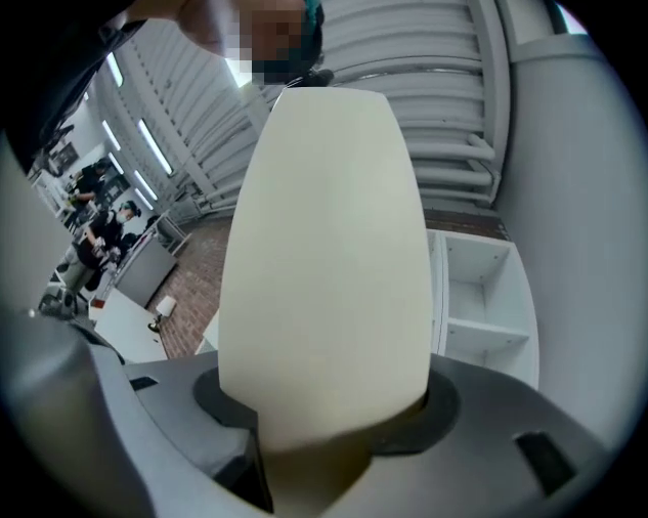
**Question:** So which is further, the point at (213, 300) or the point at (201, 181)?
**Answer:** the point at (201, 181)

**Question:** So which is further, the point at (212, 147) or the point at (428, 179)?
**Answer:** the point at (212, 147)

**Question:** So which is further, the point at (200, 241) or the point at (461, 333)?
**Answer:** the point at (200, 241)

